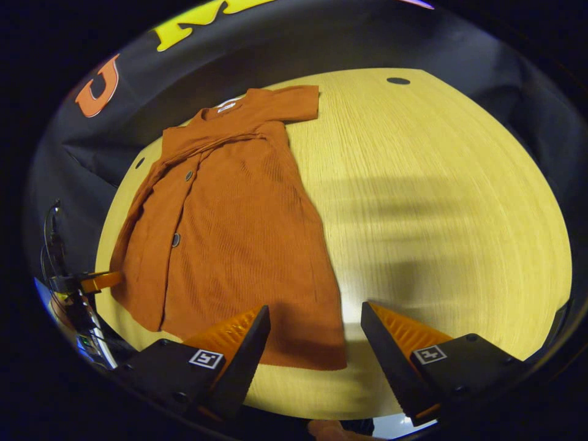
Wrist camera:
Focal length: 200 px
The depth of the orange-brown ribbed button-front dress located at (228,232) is 8.2 inches.
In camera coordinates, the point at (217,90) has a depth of 17.4 inches.
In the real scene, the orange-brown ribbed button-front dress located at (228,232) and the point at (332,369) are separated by 7.3 inches, point to point.
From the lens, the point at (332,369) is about 4.6 inches away.
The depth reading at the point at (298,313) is 5.8 inches.
